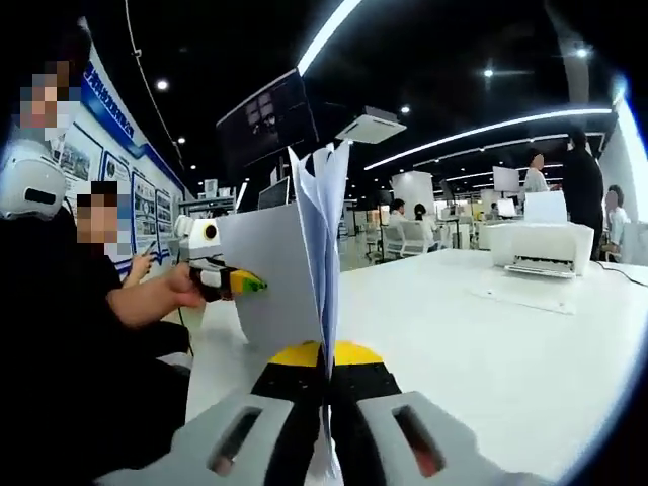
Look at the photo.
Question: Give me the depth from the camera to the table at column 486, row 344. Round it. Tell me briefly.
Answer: About 22 centimetres.

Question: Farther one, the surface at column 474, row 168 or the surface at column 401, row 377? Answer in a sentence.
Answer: The farther one is the surface at column 474, row 168.

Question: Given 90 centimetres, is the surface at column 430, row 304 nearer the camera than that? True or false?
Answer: true

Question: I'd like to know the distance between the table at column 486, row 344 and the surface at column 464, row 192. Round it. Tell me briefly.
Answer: About 689 centimetres, straight-line.

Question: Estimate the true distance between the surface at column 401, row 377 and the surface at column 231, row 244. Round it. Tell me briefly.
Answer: Around 28 centimetres.

